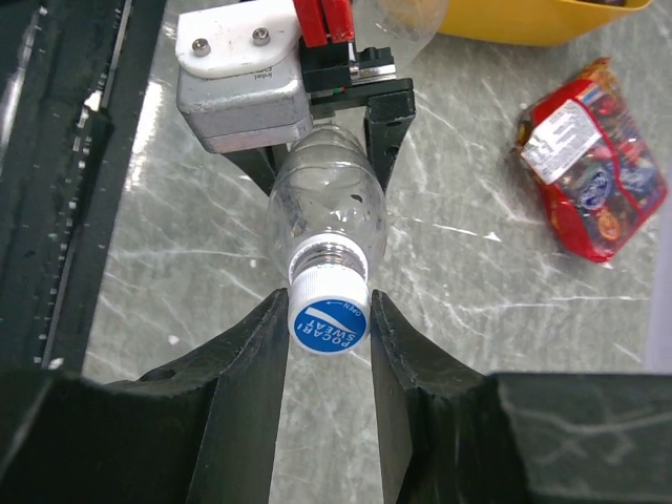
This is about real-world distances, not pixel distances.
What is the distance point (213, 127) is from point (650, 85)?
0.708 metres

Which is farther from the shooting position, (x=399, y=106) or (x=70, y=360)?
(x=70, y=360)

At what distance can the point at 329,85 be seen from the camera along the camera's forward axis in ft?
0.453

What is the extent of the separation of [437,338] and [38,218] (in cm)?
42.6

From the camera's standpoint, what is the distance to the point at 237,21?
137mm

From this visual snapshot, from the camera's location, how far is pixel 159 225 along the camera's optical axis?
399mm

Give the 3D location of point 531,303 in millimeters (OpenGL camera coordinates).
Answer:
(243, -70, -532)

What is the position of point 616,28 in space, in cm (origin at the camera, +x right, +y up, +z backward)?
(39.0, 31.5, -58.3)

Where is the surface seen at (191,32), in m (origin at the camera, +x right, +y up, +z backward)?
(-0.051, 0.073, -0.137)

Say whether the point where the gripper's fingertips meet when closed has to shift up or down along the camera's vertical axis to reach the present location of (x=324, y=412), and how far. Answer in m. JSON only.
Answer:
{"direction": "down", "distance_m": 0.158}

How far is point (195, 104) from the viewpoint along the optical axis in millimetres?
130

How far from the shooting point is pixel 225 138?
14.4cm

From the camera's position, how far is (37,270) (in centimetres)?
36.6

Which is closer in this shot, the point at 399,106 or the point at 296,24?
the point at 296,24

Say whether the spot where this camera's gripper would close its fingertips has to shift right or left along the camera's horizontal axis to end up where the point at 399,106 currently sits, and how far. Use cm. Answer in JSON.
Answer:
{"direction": "right", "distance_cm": 3.0}

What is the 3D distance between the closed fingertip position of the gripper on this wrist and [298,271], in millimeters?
15

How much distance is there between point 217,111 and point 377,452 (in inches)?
17.25

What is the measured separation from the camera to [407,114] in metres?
0.188

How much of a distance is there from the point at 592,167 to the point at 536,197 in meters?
0.073

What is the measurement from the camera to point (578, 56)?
1.837 ft

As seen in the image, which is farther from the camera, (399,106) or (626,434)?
(399,106)

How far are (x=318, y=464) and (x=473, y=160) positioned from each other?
39.5 centimetres

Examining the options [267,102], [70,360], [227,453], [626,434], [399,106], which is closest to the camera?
[626,434]

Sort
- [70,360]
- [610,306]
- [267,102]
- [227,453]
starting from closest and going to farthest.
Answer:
[227,453], [267,102], [70,360], [610,306]

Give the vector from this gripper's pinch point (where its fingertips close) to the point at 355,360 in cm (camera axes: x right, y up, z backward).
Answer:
(1.8, -10.5, -30.9)

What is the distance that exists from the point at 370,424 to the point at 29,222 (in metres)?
0.393

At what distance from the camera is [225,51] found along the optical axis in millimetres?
133
